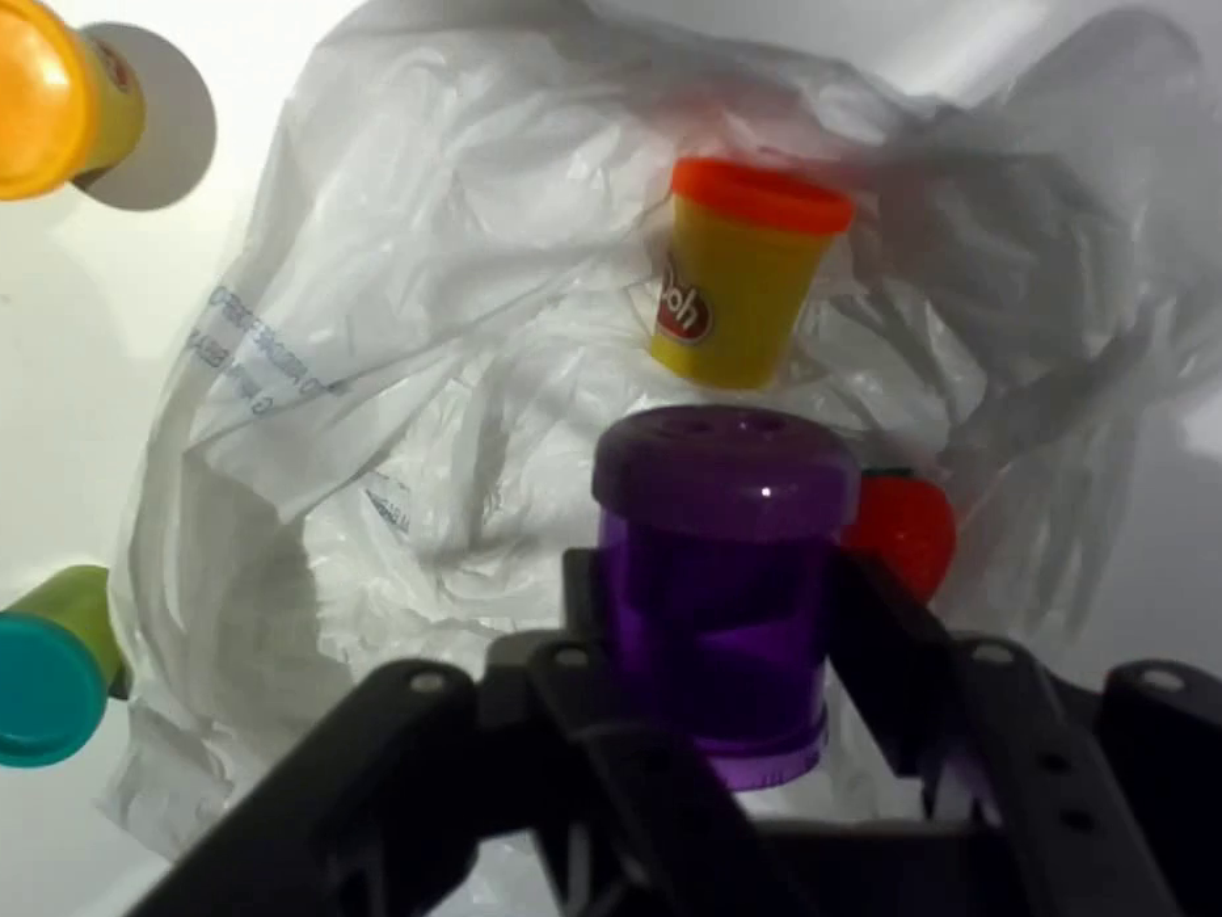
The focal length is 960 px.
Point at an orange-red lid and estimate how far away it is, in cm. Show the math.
Position in the image: (753, 194)
Edge pixels: (671, 177), (852, 216)
Size in the image = sqrt((852 - 671)^2 + (216 - 177)^2) = 185 px
Physical size: about 5.1 cm
Distance from the camera = focal length * physical size / size in the image = 960 * 5.1 / 185 = 26.5 cm
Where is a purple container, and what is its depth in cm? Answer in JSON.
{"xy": [724, 480], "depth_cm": 15.0}
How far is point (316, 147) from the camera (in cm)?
28.0
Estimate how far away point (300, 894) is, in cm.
8.5
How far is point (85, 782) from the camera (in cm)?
37.0
